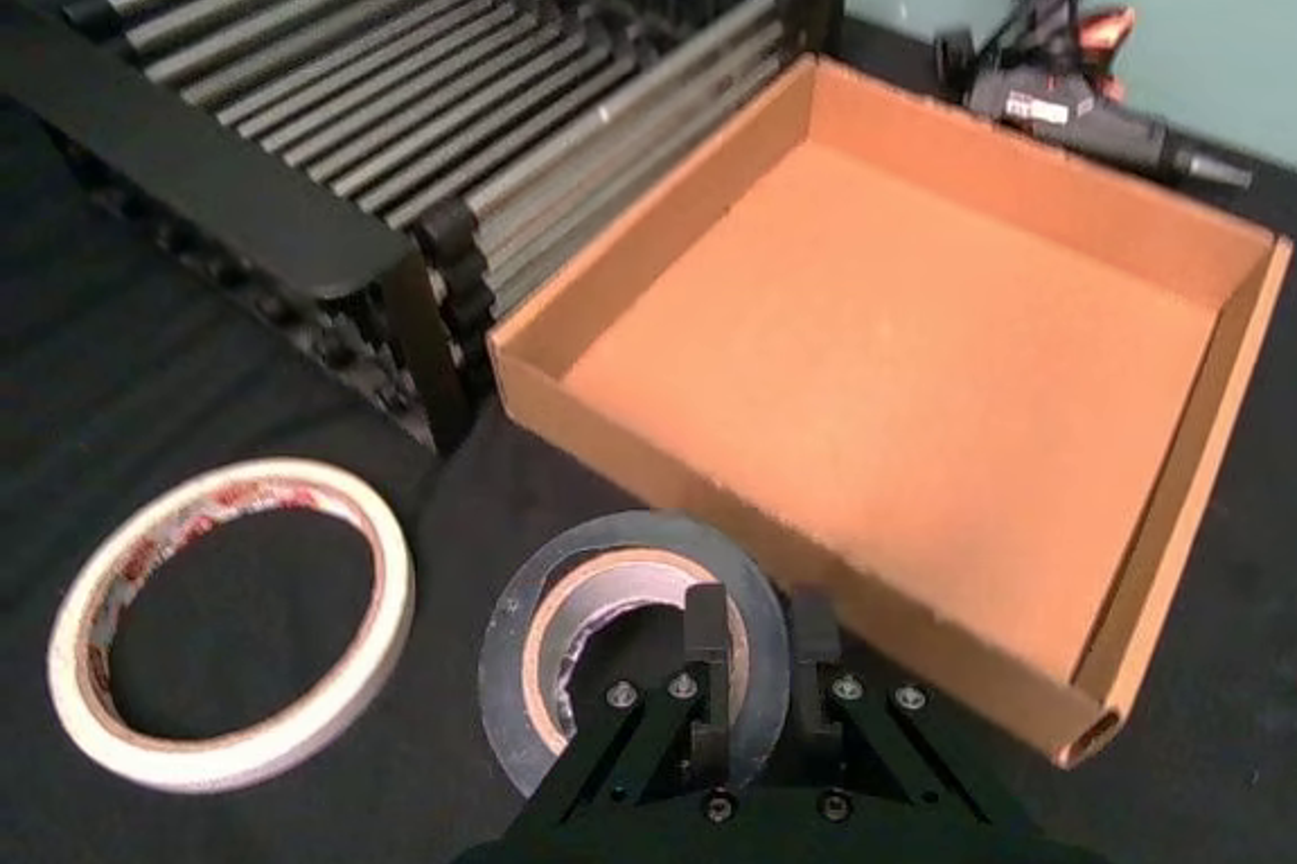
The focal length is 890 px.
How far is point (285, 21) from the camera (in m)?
0.391
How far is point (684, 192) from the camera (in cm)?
33.2
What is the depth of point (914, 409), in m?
0.306
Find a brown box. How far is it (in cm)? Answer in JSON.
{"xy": [903, 307], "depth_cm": 33.9}
